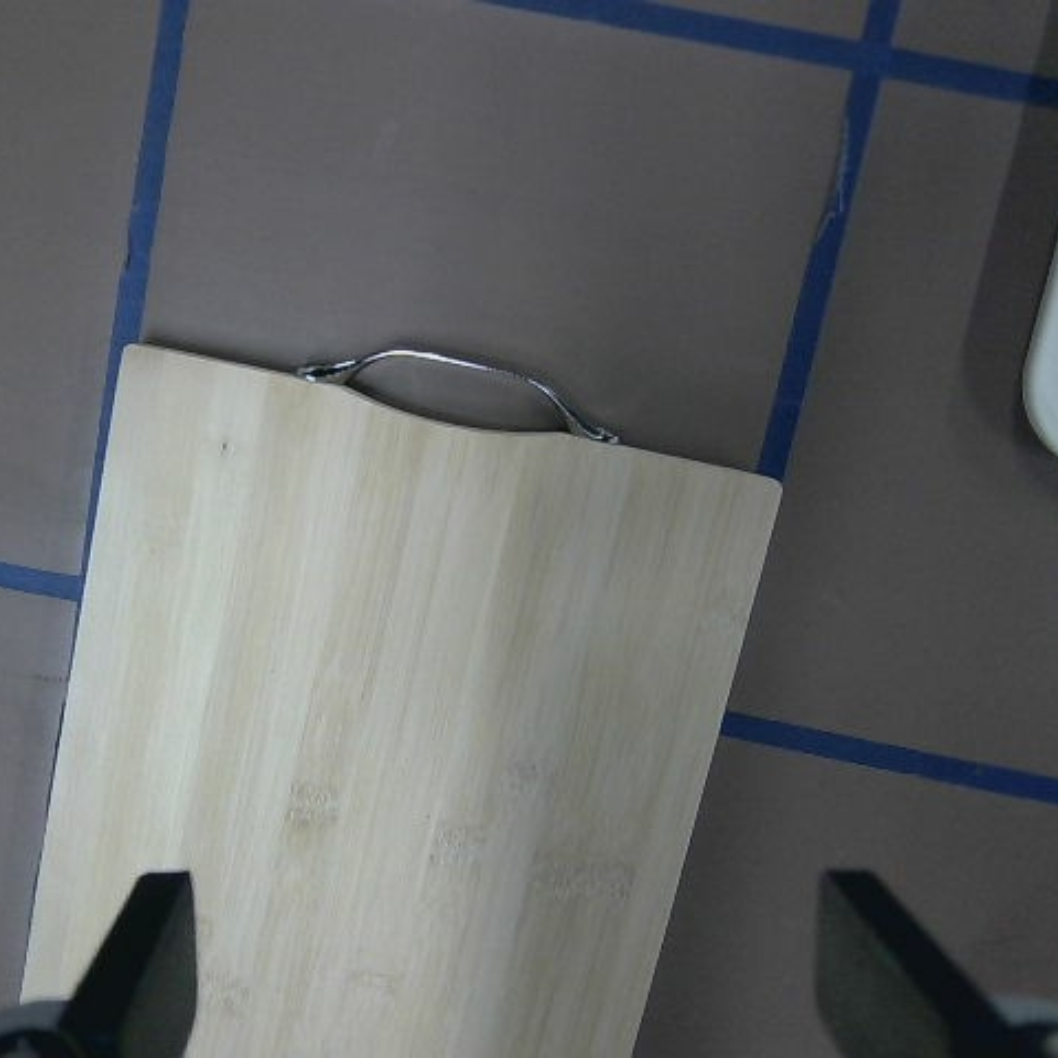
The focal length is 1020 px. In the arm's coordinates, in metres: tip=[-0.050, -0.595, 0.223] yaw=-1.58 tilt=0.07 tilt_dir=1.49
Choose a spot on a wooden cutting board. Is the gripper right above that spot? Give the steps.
Wooden cutting board: pixel (404, 662)
Spot straight below the gripper: (497, 626)
Offset right in the image ≈ -0.034 m
Offset up in the image ≈ -0.014 m
Image right, in the arm's axes = (cos(yaw), sin(yaw)) = (cos(-1.58), sin(-1.58)) = (-0.009, -1.000)
Image up, in the arm's axes = (-sin(yaw), cos(yaw)) = (1.000, -0.009)
Move = offset right * image right + offset up * image up = -0.034 * (-0.009, -1.000) + (-0.014) * (1.000, -0.009) = (-0.014, 0.034) m
New position = tip + move = (-0.050, -0.595) + (-0.014, 0.034) = (-0.064, -0.561) m
Distance to move = sqrt((-0.014)^2 + 0.034^2) = 0.037 m
Lined up (within 0.02 m)? 0.037 >= 0.02, so no
